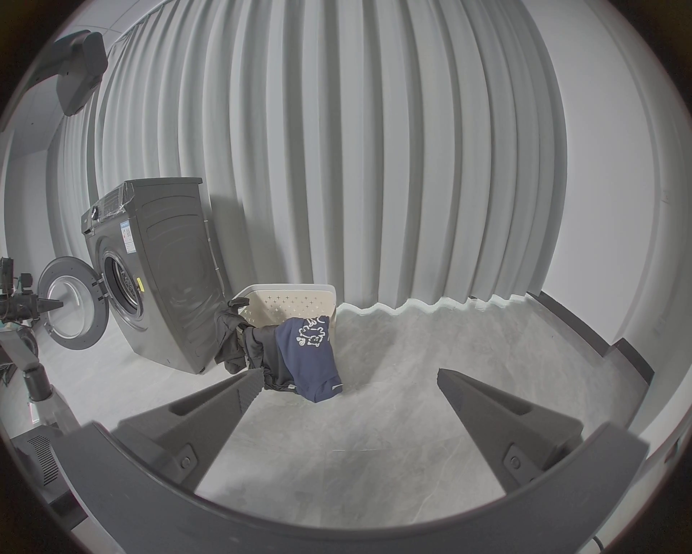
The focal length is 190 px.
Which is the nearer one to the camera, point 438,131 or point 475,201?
point 438,131

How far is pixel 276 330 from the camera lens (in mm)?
487

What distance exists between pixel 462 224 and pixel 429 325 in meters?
0.603

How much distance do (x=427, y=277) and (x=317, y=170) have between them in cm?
84.5

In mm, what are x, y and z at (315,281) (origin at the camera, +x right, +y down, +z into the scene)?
(-180, 26, 1114)

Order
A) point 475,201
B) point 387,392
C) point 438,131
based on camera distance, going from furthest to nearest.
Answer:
point 475,201 → point 438,131 → point 387,392

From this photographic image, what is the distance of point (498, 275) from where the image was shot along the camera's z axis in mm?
1021

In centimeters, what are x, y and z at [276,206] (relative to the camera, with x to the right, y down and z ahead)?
(-37.2, -37.3, 93.3)

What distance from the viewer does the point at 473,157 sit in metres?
0.772

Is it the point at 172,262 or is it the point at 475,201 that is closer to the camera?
the point at 172,262

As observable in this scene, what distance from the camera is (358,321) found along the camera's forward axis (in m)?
1.066

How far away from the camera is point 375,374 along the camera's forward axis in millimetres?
725

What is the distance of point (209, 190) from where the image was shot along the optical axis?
816 mm

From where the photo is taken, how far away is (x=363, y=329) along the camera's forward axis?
99.7 centimetres

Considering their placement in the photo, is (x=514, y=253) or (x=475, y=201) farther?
(x=514, y=253)

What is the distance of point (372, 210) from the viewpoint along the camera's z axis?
0.908 m

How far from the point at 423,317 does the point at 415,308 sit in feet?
0.339

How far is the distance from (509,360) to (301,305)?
1.018 metres

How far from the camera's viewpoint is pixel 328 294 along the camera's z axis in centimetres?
72.1

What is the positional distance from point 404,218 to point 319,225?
1.417 feet

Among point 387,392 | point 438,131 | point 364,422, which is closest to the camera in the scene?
point 364,422

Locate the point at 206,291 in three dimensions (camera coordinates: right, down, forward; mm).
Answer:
(-672, 71, 776)

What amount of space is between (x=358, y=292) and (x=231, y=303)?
70.1cm
